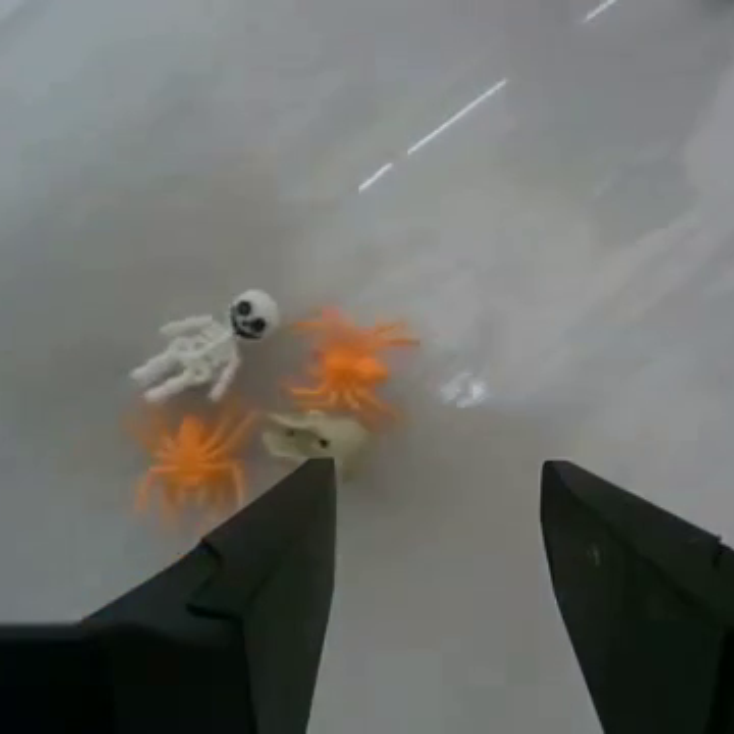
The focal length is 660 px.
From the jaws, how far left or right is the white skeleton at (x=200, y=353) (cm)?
4.9 cm to the left.
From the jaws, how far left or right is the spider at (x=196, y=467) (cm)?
5.3 cm to the left.
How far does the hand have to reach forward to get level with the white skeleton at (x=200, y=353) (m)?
0.039 m in the pointing direction.
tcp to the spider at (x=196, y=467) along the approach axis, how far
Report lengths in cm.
The spider at (x=196, y=467) is 4.0 cm ahead.
